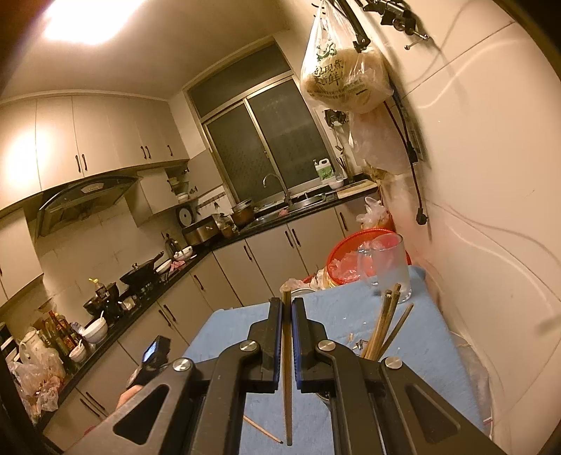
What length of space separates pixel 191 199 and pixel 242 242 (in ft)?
3.078

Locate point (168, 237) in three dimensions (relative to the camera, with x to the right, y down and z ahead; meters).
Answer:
(-1.185, -0.102, 1.995)

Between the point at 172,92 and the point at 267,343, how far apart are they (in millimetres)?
2764

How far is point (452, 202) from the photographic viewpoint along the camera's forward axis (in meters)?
0.366

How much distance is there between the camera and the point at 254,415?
1.009 ft

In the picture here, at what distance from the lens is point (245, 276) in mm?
1836

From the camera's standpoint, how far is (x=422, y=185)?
521 millimetres

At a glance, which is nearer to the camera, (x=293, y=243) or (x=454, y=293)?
(x=454, y=293)

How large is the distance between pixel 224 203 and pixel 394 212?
1.695m

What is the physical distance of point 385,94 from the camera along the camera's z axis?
37.2cm

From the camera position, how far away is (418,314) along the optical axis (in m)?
0.378

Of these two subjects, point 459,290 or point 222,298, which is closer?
point 459,290

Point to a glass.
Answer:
(387,266)

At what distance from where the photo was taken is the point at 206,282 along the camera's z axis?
1.632 m

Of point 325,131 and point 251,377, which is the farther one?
point 325,131

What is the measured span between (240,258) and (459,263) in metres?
1.587

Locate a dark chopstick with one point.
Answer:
[286,385]

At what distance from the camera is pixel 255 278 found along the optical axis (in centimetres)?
182.2

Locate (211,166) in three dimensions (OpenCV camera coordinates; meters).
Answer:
(-0.757, -0.842, 2.059)
